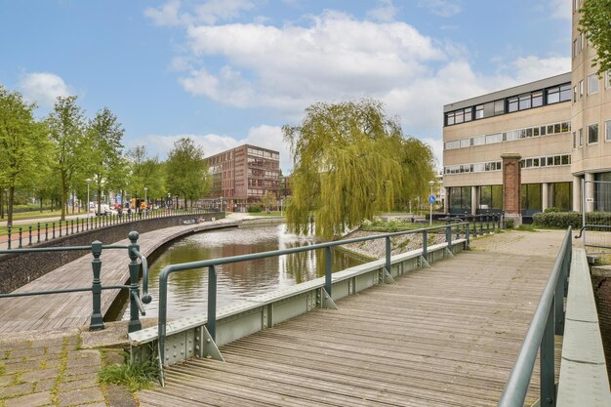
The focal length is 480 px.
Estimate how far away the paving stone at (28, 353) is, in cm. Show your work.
Edges: (8, 354), (44, 351)
Real size ≈ 39.0 cm
Size in the image = √((44 - 8)² + (354 - 351)²) = 36 px
Distance from the camera = focal length × real size / size in the image = 480 × 39.0 / 36 = 520.0 cm
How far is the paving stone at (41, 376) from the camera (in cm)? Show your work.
Edges: (20, 378), (57, 373)
Real size ≈ 35.6 cm
Size in the image = √((57 - 20)² + (378 - 373)²) = 37 px
Distance from the camera = focal length × real size / size in the image = 480 × 35.6 / 37 = 461.8 cm
